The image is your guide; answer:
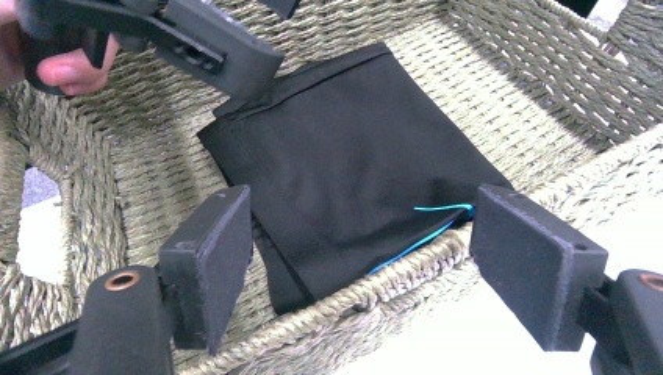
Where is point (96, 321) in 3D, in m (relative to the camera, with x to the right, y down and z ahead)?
(-0.040, 0.023, 0.057)

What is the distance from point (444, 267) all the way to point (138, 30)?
128mm

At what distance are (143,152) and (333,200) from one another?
19.0cm

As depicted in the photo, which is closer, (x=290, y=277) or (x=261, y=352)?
(x=261, y=352)

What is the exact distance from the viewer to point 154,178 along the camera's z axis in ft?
0.94

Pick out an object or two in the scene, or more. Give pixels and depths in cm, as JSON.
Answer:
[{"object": "cloth", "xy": [352, 157], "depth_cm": 25.5}]

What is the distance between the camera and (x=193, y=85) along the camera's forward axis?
0.30 m

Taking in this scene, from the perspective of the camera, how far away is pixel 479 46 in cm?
33.1

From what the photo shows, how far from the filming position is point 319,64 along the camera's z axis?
0.29 meters

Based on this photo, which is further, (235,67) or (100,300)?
(235,67)

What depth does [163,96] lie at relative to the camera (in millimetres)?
299

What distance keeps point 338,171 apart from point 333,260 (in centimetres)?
8.0

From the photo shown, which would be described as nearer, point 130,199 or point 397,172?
point 397,172

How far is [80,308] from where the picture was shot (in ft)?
0.60

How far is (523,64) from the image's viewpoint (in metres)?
0.30

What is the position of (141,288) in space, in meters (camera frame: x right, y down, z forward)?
(-0.036, 0.019, 0.065)

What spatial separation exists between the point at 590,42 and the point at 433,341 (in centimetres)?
23.5

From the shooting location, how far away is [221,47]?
0.11 m
